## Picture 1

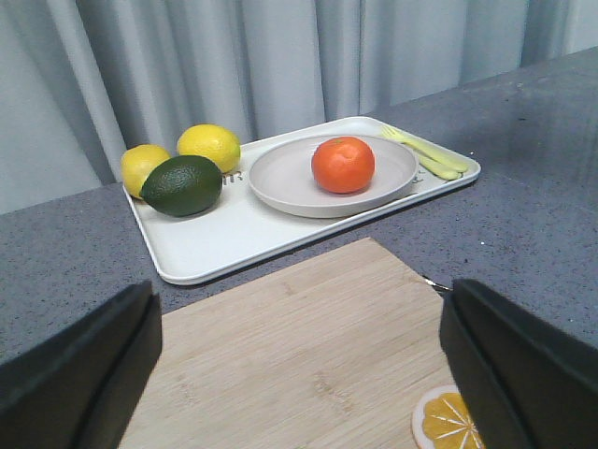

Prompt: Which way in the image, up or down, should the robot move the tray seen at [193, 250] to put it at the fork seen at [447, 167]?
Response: Up.

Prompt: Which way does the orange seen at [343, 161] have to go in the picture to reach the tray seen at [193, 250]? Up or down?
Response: Down.

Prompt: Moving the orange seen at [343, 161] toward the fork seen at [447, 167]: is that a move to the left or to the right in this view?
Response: Right.

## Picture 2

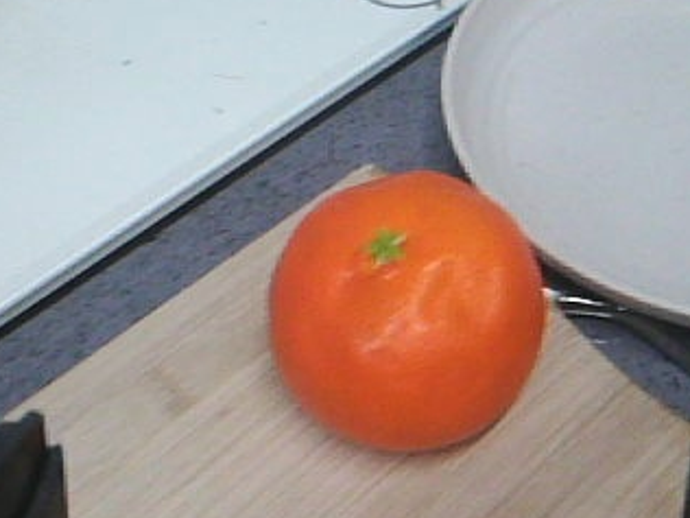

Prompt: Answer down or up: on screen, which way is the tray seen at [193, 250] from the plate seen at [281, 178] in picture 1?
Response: Down.

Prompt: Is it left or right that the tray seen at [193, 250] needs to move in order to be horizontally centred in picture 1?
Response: Right.

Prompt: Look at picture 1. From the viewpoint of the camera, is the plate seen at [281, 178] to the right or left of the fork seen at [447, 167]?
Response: Left.

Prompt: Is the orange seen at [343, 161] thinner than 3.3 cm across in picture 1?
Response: No.

